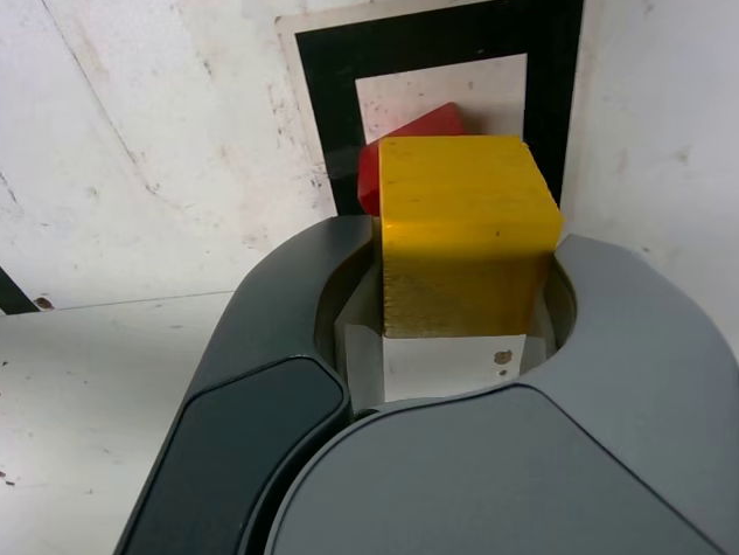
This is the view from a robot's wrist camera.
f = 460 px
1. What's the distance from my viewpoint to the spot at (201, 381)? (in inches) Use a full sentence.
Looking through the camera, the spot at (201, 381) is about 3 inches away.
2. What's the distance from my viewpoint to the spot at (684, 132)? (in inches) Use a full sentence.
Looking through the camera, the spot at (684, 132) is about 7 inches away.
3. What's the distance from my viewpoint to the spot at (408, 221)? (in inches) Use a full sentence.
Looking through the camera, the spot at (408, 221) is about 4 inches away.
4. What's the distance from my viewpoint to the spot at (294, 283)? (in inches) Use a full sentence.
Looking through the camera, the spot at (294, 283) is about 4 inches away.
